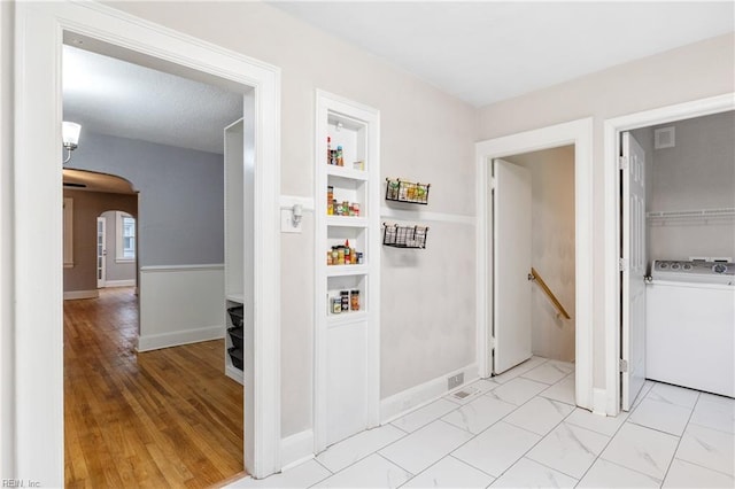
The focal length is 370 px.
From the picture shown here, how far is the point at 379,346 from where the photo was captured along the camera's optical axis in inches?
98.3

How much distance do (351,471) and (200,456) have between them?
3.01 ft

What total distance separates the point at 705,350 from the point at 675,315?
0.32m

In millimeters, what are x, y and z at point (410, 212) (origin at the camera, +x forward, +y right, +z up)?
(2785, 327, 240)

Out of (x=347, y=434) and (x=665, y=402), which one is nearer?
(x=347, y=434)

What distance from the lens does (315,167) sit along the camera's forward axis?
7.09 feet

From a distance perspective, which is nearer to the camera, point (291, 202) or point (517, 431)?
point (291, 202)

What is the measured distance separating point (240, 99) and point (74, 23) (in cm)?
193

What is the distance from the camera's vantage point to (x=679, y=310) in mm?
3125

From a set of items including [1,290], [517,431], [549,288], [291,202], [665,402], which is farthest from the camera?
[549,288]

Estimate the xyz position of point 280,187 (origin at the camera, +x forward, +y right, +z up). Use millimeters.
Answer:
(1997, -472, 309)

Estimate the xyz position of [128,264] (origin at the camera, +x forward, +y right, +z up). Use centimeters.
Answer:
(1064, -694, -58)

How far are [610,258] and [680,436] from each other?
1.18 m

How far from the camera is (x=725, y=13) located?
204cm

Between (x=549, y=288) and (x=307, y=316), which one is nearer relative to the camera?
(x=307, y=316)

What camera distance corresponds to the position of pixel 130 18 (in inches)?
60.2

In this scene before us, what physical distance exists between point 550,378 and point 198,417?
2.98 m

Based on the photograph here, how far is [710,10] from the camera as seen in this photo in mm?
2018

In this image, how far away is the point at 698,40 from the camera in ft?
7.58

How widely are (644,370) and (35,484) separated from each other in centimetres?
415

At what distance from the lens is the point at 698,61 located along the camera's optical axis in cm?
233

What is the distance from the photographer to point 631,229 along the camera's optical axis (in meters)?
2.73

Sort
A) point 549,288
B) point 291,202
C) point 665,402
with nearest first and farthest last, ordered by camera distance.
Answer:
point 291,202 < point 665,402 < point 549,288
